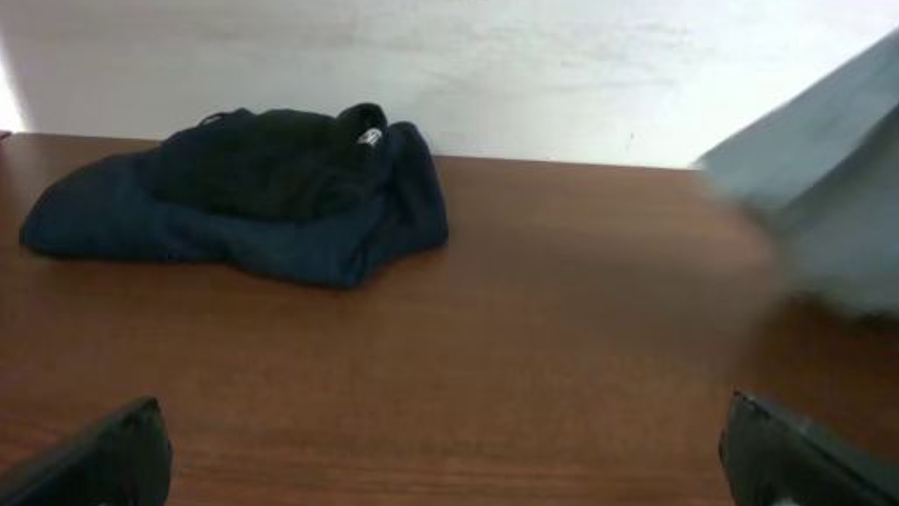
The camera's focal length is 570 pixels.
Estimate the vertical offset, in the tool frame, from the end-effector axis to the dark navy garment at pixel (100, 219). Down by 10.6 cm
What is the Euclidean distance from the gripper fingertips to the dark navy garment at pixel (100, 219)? About 40.6 cm
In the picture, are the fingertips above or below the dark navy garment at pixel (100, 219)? Below
